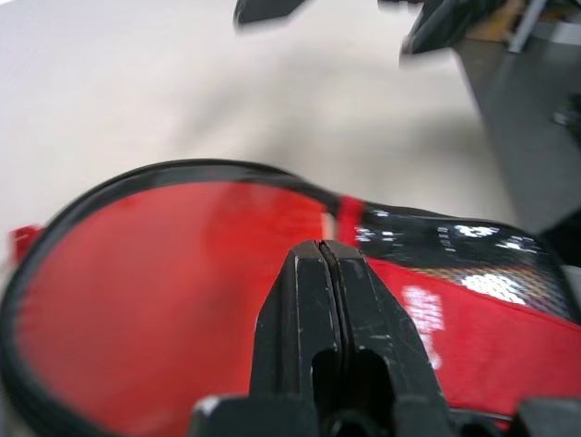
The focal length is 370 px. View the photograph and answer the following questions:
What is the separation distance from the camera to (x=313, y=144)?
28.5 cm

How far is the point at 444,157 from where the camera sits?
0.291 meters

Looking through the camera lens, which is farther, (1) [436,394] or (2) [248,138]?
(2) [248,138]

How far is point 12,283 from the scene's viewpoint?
0.161 m

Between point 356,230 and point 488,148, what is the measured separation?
0.192 m

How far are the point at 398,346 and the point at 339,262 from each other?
0.022 metres

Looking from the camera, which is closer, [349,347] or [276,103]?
[349,347]

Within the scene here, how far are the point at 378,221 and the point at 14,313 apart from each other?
17.1 centimetres

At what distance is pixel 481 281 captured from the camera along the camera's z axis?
16.8 cm

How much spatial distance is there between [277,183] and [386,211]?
0.208ft

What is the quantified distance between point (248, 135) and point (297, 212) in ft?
0.379

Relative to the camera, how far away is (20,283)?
16.1cm

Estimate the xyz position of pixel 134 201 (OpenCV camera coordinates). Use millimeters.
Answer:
(-85, -9, 196)

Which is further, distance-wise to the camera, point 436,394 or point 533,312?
point 533,312

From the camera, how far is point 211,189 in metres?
0.206

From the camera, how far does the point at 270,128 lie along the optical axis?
29.6 centimetres

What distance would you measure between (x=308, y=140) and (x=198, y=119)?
0.302ft

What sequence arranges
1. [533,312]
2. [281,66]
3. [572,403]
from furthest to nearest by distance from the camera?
[281,66], [533,312], [572,403]

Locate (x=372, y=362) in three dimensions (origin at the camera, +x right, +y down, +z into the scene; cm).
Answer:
(1.4, 2.4, 6.1)

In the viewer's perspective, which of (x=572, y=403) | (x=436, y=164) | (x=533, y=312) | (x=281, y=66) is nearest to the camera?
(x=572, y=403)

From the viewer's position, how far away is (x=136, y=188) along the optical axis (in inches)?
7.93

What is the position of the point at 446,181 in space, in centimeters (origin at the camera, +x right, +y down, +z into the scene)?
(11.6, -2.7, 27.0)

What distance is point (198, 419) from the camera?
4.8cm
